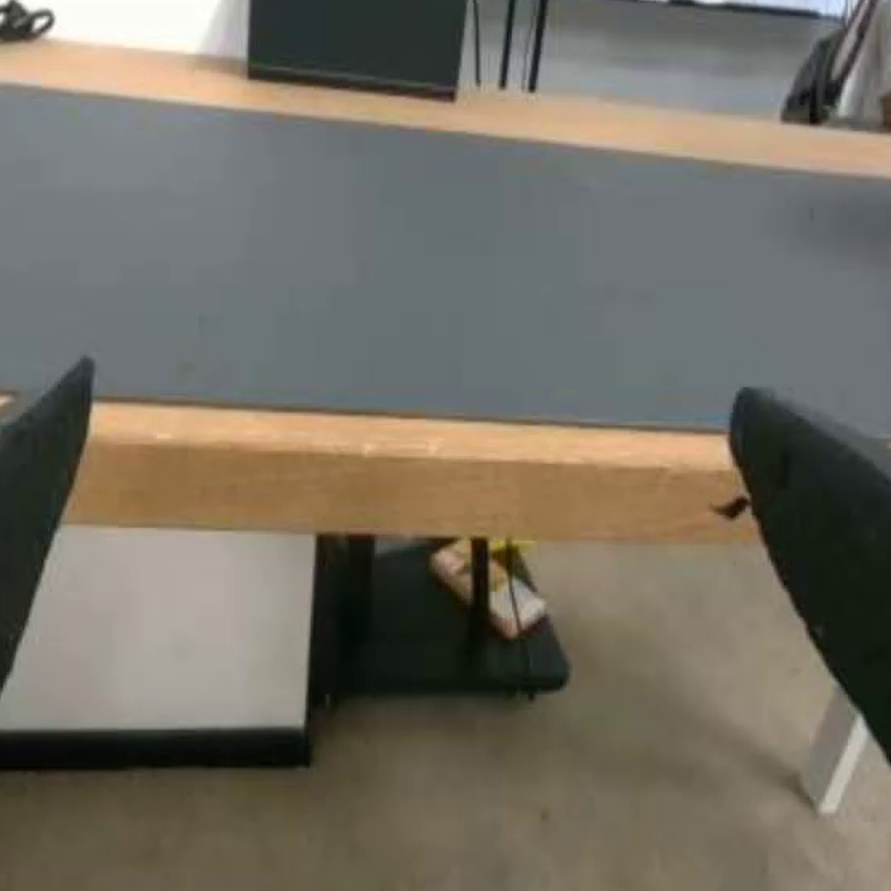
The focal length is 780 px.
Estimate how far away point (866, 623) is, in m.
0.092
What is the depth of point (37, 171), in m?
0.409
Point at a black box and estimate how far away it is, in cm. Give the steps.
Location: (346, 18)
Edge pixels: (252, 5), (465, 28)
Span in the image = √((465 - 252)² + (28 - 5)²) = 214 px
Real span ≈ 19.5 cm
Distance = focal length × real span / span in the image = 780 × 19.5 / 214 = 71.1 cm
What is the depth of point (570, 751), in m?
1.182
